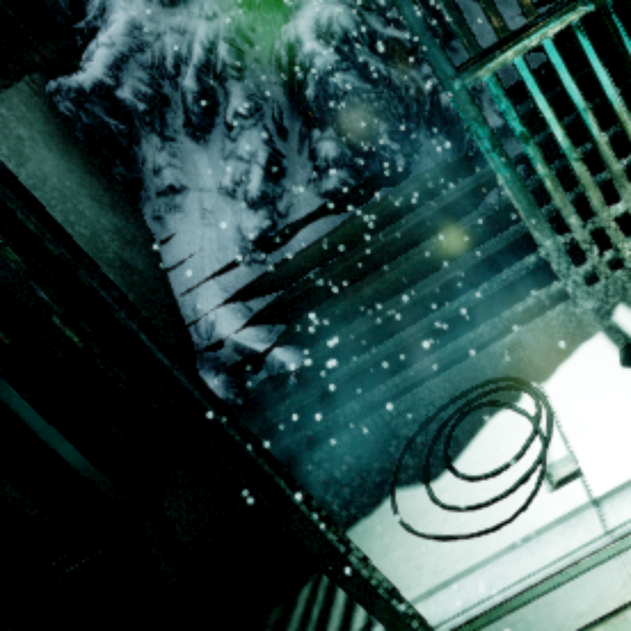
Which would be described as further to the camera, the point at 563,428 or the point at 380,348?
the point at 380,348

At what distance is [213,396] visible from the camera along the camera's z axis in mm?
2497

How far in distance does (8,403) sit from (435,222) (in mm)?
2461

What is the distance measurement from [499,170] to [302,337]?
1.78m

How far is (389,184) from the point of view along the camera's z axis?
465 centimetres

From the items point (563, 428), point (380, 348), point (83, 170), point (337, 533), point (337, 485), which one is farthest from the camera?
point (83, 170)

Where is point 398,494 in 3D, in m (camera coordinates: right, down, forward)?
(0.44, 0.86, 3.83)

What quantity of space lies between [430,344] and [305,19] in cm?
210

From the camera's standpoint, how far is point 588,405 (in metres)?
3.43

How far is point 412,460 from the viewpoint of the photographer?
13.0 feet

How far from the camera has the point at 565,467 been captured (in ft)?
10.7

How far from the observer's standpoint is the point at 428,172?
4.51 metres

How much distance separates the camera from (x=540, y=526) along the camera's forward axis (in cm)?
315

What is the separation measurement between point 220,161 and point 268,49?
2.69 feet

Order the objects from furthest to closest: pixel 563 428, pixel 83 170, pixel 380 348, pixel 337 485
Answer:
pixel 83 170
pixel 380 348
pixel 337 485
pixel 563 428

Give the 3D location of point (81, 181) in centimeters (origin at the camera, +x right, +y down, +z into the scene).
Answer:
(-145, -87, 476)

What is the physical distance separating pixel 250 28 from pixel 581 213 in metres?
2.45

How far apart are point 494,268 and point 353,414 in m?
1.20

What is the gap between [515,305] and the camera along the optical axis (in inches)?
167

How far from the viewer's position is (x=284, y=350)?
473 centimetres

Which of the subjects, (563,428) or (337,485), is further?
(337,485)

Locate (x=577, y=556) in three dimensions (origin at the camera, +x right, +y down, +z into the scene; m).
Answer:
(1.04, 0.92, 2.94)
